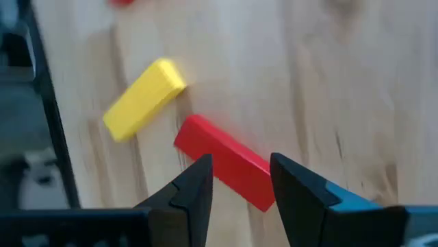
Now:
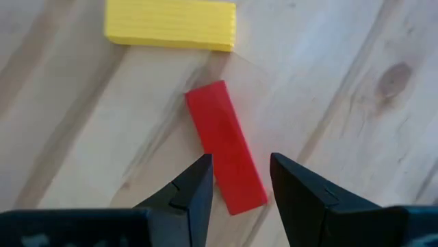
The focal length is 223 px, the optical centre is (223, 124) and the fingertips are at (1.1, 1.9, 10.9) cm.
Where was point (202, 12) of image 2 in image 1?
[145, 82]
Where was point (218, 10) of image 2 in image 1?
[152, 73]
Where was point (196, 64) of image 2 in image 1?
[174, 113]
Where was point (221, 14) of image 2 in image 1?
[155, 74]
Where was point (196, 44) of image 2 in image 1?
[158, 105]
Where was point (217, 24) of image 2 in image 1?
[157, 83]
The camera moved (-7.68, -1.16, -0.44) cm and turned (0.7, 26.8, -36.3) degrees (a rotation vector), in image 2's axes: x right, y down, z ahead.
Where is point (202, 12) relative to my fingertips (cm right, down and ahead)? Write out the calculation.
Same point in image 1: (145, 82)
Lens distortion: small
Corrected for the turn = (145, 82) rotated by (-0.7, -26.8, 36.3) degrees = (61, -14)
Disparity in x = 61 − 202 = -141 px
Pixels from centre = 61 − 223 = -162 px
Depth = (focal length × move right − pixels from centre × move ahead) ÷ disparity = (223 × (-7.68) − (-162) × (-0.44)) ÷ (-141) = (-1712.64 − 71.28) ÷ (-141) = -1783.92 ÷ (-141) = 12.7 cm
Right of the camera = (x − centre x) × depth ÷ focal length = (202 − 223) × 12.7 ÷ 223 = -1.2 cm
Down from the camera = (y − centre y) × depth ÷ focal length = (12 − 124) × 12.7 ÷ 223 = -6.4 cm
Offset = (right, down, depth) − fingertips = (-1.2, -6.4, 12.7) − (1.1, 1.9, 10.9) = (-2.3, -8.3, 1.8) cm
Is that point where the fingertips would close? no
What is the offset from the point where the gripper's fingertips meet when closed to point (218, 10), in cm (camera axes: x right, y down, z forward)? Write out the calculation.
Same point in image 1: (152, 73)
Lens distortion: small
Corrected for the turn = (152, 73) rotated by (-0.7, -26.8, 36.3) degrees = (78, -15)
Disparity in x = 78 − 218 = -140 px
Pixels from centre = 78 − 223 = -145 px
Depth = (focal length × move right − pixels from centre × move ahead) ÷ disparity = (223 × (-7.68) − (-145) × (-0.44)) ÷ (-140) = (-1712.64 − 63.8) ÷ (-140) = -1776.44 ÷ (-140) = 12.7 cm
Right of the camera = (x − centre x) × depth ÷ focal length = (218 − 223) × 12.7 ÷ 223 = -0.3 cm
Down from the camera = (y − centre y) × depth ÷ focal length = (10 − 124) × 12.7 ÷ 223 = -6.5 cm
Offset = (right, down, depth) − fingertips = (-0.3, -6.5, 12.7) − (1.1, 1.9, 10.9) = (-1.4, -8.4, 1.8) cm
Is that point where the fingertips would close? no
